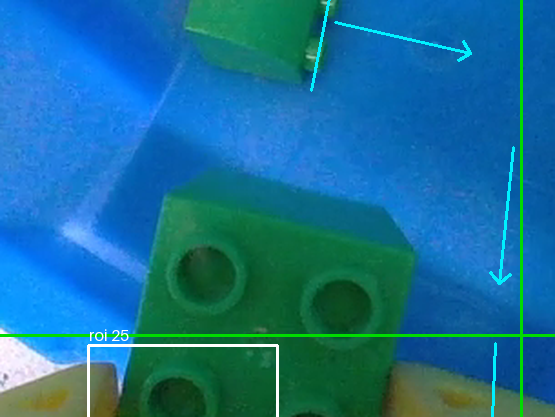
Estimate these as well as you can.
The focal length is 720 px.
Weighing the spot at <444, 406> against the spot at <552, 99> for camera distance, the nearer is the spot at <444, 406>.
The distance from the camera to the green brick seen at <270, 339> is 8.8 cm.
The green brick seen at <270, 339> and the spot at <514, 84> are 13.5 cm apart.
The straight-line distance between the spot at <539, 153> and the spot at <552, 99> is 1.5 cm.
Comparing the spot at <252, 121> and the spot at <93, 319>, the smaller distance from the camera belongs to the spot at <93, 319>.
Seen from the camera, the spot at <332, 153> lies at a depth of 19.9 cm.
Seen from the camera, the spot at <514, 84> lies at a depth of 19.5 cm.
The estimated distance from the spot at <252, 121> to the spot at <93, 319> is 7.9 cm.
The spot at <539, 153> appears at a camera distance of 19.3 cm.
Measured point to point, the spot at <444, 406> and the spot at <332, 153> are 12.5 cm apart.
